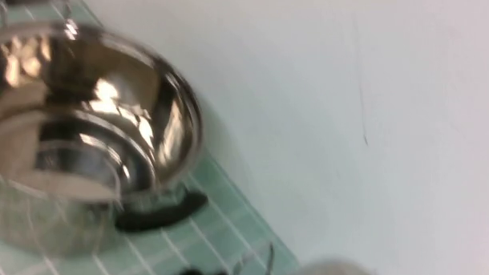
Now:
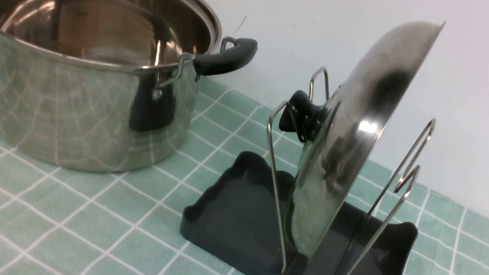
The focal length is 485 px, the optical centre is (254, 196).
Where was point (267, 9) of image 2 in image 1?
[276, 127]
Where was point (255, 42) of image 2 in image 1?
[206, 198]
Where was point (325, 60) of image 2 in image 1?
[315, 198]
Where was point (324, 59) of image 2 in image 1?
[315, 197]
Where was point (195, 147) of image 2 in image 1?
[150, 243]
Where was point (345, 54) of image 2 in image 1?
[334, 203]
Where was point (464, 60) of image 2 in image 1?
[443, 270]
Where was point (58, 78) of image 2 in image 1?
out of view
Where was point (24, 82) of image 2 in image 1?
out of view
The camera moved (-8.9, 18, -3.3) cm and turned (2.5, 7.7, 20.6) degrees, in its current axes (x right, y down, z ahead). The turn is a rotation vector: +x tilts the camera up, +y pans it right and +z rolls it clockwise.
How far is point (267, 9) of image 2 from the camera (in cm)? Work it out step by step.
Same point in image 1: (276, 127)
Lens distortion: small
Without the rotation = (276, 127) rotated by (-2.5, -7.7, -20.6) degrees = (190, 156)
Shift in y = 156 − 9 = 147 px
Pixels from centre = 156 − 196 = -40 px
Depth = (focal length × move down − pixels from centre × move ahead) / shift = (485 × 18 − (-40) × (-3.3)) / 147 = (8730 − 132) / 147 = 8598 / 147 = 58.5 cm
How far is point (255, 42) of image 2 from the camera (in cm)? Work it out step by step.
Same point in image 1: (206, 198)
Lens distortion: small
Without the rotation = (206, 198) rotated by (-2.5, -7.7, -20.6) degrees = (148, 248)
Shift in y = 248 − 42 = 206 px
Pixels from centre = 248 − 196 = 52 px
Depth = (focal length × move down − pixels from centre × move ahead) / shift = (485 × 18 − 52 × (-3.3)) / 206 = (8730 − (-171.6)) / 206 = 8901.6 / 206 = 43.2 cm
